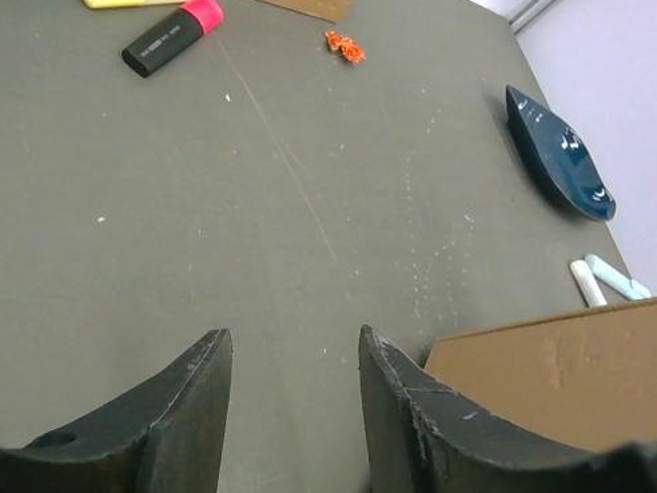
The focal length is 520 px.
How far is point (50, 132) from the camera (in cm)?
31.2
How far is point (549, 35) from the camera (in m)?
0.853
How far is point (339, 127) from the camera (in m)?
0.474
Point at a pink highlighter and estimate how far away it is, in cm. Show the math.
Position in the image: (180, 28)
Edges: (162, 20), (184, 49)
Size in pixels = sqrt((184 - 162)^2 + (49 - 20)^2) = 36 px
True size: about 2.5 cm
Distance from the camera = focal length * true size / size in pixels = 520 * 2.5 / 36 = 36.1 cm
